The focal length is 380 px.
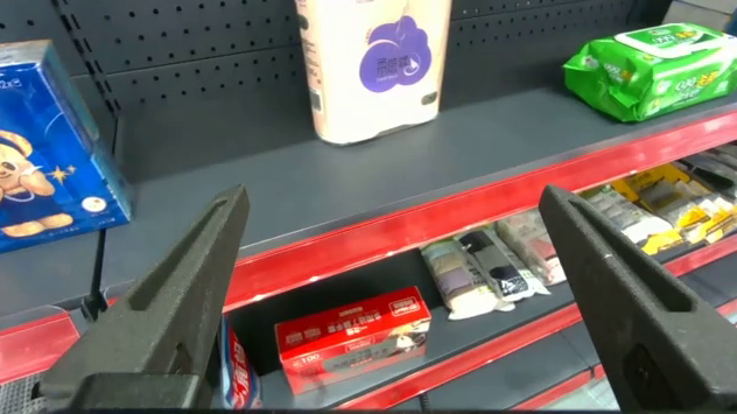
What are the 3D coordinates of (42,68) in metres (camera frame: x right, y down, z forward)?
(-0.219, -0.093, 0.254)

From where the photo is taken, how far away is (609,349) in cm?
9.1

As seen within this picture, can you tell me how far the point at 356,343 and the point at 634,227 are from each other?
688mm

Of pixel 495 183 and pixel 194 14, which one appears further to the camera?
pixel 194 14

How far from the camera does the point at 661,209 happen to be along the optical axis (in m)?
0.89

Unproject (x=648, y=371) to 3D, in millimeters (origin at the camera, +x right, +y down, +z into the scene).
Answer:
(58, 34, 77)

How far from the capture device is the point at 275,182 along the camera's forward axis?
38.8 cm

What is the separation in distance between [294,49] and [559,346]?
1.08m

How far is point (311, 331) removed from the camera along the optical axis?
1.945 ft

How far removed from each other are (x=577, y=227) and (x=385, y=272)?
73.6 cm

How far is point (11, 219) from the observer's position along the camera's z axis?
31.1 cm

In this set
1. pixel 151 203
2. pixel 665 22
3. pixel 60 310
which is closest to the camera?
pixel 60 310

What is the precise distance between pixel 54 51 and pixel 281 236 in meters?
0.22

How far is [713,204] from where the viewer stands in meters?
0.87

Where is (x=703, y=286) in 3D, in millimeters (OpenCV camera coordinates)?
(1103, 261, 1229)

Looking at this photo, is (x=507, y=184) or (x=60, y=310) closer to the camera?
(x=60, y=310)

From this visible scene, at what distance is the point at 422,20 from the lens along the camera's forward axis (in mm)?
380

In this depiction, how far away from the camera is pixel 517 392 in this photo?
102.0cm

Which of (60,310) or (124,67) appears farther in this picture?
(124,67)

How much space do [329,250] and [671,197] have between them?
951 millimetres

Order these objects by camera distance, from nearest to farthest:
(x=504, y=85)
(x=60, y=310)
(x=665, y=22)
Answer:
(x=60, y=310)
(x=504, y=85)
(x=665, y=22)

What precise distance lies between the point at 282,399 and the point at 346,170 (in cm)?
45.3

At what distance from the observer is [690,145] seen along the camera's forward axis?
0.48 meters
